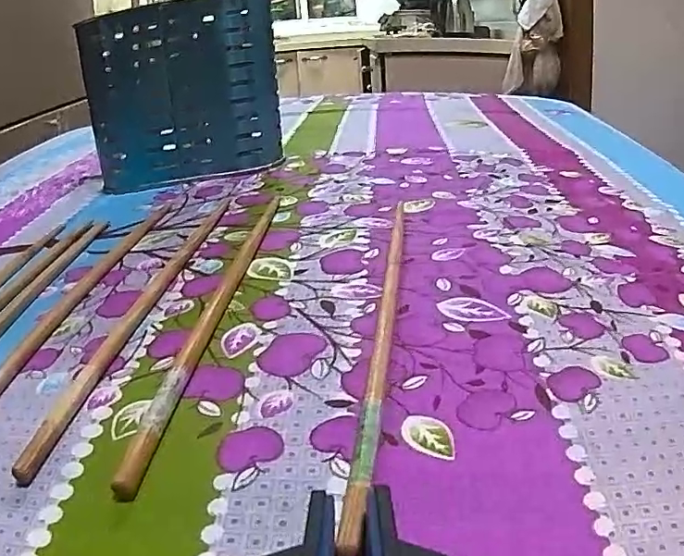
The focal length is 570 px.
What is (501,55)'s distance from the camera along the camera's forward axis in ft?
5.578

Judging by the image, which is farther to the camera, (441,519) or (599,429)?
(599,429)

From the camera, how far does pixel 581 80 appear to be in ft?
4.799

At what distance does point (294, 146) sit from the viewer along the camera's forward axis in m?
0.498

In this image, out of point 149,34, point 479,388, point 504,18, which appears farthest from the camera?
point 504,18

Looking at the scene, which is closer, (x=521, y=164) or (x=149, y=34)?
(x=149, y=34)

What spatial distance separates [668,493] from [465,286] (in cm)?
12.6

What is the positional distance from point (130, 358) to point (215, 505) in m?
0.087

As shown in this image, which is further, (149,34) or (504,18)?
(504,18)

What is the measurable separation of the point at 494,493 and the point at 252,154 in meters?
0.346

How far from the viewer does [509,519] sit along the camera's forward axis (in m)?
0.124

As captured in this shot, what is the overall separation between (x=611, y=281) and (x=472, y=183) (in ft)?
0.507

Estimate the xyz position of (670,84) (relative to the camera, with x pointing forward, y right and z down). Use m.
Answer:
(1.435, 0.968, -0.623)

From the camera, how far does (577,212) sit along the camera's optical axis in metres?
0.316

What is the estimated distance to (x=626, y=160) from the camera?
437mm

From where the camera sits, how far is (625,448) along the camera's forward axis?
0.142 meters

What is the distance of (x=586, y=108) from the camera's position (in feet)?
4.852

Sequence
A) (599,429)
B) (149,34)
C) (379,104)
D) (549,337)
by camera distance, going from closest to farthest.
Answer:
(599,429)
(549,337)
(149,34)
(379,104)

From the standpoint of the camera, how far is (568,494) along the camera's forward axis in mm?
130

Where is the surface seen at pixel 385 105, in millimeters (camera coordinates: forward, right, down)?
(695, 53, -220)

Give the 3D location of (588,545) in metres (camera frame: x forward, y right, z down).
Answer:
(0.114, 0.059, 0.061)

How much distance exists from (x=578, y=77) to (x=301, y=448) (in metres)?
1.612

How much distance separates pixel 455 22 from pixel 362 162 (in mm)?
1869
